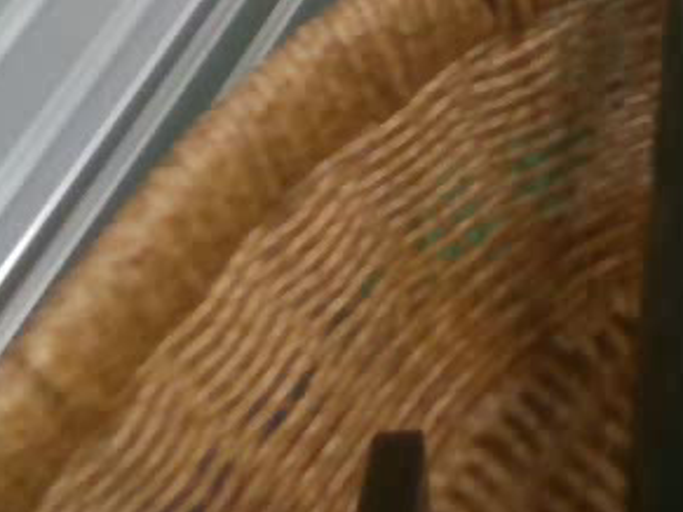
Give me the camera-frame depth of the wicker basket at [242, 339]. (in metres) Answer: 0.238
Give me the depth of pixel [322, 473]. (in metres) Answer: 0.253
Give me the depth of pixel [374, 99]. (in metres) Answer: 0.235
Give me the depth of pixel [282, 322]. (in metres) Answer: 0.242
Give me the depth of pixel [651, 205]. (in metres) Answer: 0.202
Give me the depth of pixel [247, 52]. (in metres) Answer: 0.418
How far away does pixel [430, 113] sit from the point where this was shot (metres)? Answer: 0.244
